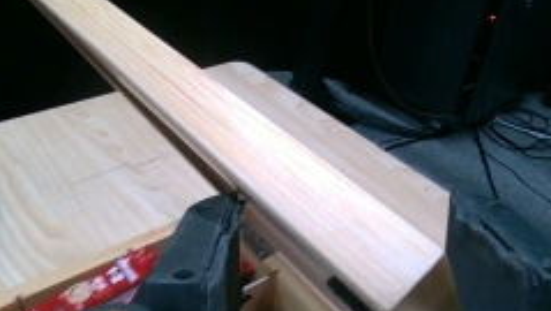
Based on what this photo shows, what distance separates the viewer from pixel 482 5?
4.816 ft

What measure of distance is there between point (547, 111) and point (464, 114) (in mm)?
525

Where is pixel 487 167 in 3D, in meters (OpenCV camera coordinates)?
(0.724, 0.040, 1.669)

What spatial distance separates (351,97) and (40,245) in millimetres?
1490

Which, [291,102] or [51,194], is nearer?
[51,194]

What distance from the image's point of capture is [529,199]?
5.069 feet

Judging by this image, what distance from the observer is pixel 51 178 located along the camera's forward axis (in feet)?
1.66

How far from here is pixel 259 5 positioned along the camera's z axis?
5.171 feet

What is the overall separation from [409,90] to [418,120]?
124 mm

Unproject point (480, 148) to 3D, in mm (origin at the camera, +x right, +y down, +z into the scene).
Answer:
(732, -24, 1751)

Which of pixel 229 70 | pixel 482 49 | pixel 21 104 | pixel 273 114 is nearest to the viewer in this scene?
pixel 273 114

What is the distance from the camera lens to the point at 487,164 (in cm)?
168.7

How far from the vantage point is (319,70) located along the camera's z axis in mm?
1763

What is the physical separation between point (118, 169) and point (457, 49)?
1321 millimetres

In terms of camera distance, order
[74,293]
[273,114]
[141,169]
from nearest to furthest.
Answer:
[74,293] < [141,169] < [273,114]

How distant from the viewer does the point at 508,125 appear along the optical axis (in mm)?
1899

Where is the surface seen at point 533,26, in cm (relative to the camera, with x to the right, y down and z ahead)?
(87.5, -43.5, 167.9)

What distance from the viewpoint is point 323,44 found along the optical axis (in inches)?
67.12

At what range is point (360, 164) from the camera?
553 mm

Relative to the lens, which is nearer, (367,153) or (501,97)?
(367,153)

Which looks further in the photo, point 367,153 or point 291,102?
point 291,102

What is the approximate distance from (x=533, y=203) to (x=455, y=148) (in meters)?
0.34

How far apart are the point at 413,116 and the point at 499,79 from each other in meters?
0.32
